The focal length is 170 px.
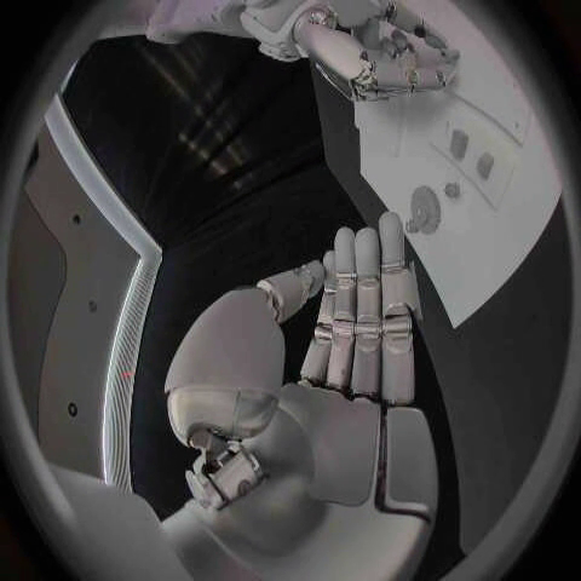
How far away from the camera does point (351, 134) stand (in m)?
0.351

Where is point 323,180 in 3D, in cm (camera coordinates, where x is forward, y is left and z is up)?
(118.6, -24.0, 69.8)

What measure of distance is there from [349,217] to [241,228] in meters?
0.768

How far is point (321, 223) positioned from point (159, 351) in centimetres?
134.1

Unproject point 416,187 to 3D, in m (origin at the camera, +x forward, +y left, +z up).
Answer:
(0.199, -0.195, 0.132)

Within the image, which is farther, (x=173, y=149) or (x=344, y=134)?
(x=173, y=149)

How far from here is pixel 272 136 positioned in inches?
42.91

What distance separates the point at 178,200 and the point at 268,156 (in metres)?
0.873

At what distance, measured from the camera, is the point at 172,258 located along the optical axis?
4.212 feet

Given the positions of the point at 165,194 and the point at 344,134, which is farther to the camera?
the point at 165,194

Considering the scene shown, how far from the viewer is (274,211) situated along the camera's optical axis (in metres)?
1.163

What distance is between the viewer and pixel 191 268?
1152mm

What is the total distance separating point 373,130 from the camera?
0.247 meters

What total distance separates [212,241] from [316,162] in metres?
1.039

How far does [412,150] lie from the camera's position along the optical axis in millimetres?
177

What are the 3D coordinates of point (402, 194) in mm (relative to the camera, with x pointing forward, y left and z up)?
(245, -200, 143)

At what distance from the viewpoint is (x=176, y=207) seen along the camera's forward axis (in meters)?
1.254

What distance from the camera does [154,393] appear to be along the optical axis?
821 millimetres

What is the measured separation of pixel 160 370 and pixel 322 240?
1285mm

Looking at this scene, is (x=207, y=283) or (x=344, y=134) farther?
(x=207, y=283)

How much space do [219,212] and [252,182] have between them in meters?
0.364

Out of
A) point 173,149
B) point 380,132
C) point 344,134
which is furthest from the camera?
point 173,149

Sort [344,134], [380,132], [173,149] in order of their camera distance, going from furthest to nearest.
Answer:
1. [173,149]
2. [344,134]
3. [380,132]
